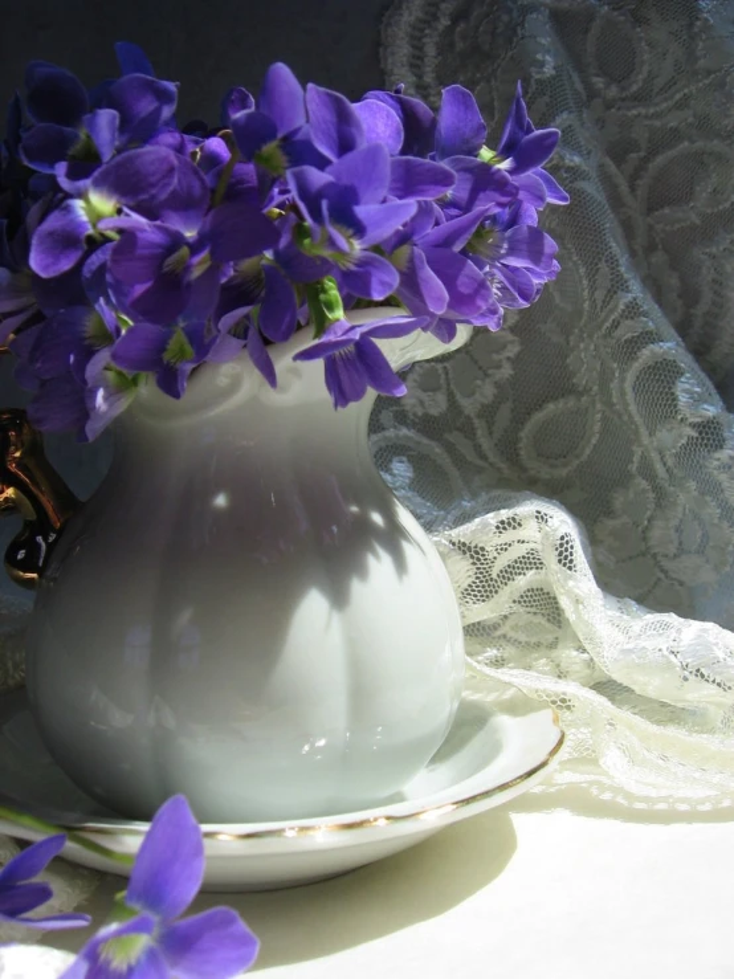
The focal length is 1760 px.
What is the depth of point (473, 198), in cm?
28.2
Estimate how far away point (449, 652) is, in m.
0.307
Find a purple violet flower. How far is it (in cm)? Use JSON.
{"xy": [88, 123], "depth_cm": 26.5}
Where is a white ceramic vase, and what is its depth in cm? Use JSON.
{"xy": [247, 608], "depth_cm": 28.4}
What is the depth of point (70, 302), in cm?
27.0
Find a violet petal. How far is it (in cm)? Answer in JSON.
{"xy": [167, 864], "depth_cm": 22.9}
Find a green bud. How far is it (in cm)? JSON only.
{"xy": [323, 304], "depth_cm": 26.3}
